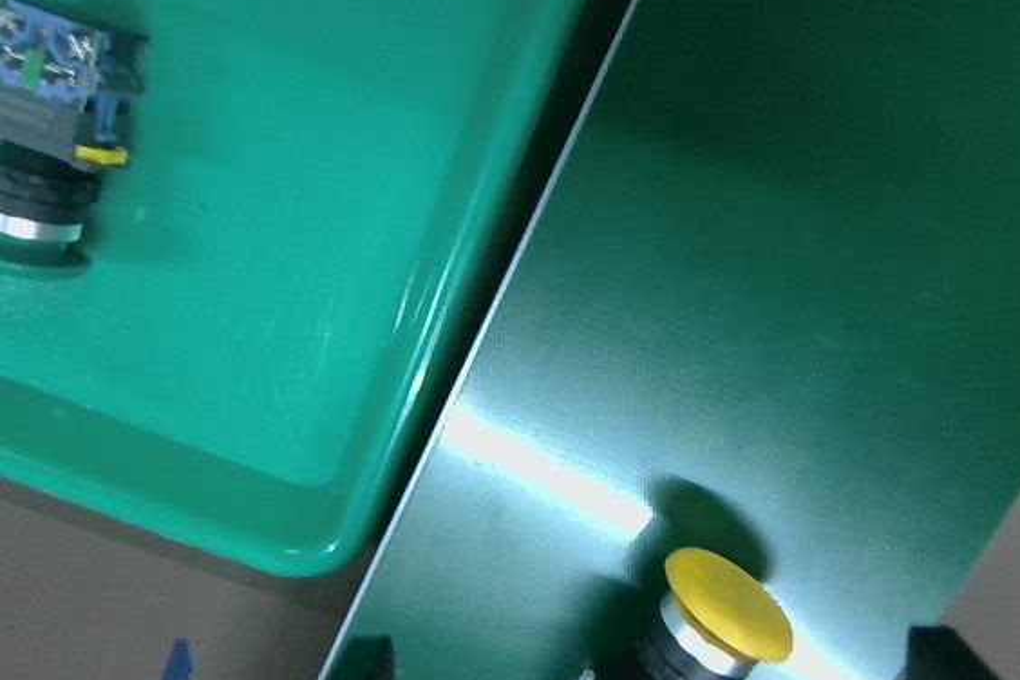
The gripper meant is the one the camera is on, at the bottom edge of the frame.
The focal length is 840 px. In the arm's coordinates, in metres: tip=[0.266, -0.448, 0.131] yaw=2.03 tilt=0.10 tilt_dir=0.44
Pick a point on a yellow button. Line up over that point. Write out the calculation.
Yellow button: at (729, 604)
Spot straight below the gripper: (626, 506)
Gap right in the image ≈ 0.024 m
Gap up in the image ≈ -0.019 m
Image right, in the arm's axes = (cos(yaw), sin(yaw)) = (cos(2.03), sin(2.03)) = (-0.443, 0.896)
Image up, in the arm's axes = (-sin(yaw), cos(yaw)) = (-0.896, -0.443)
Move = gap right × image right + gap up × image up = 0.024 × (-0.443, 0.896) + (-0.019) × (-0.896, -0.443) = (0.006, 0.030) m
New position = tip + move = (0.266, -0.448) + (0.006, 0.030) = (0.272, -0.418) m
Distance to move = √(0.006² + 0.030²) = 0.031 m
Lined up to begin with (within 0.02 m)? 0.031 ≥ 0.02, so no
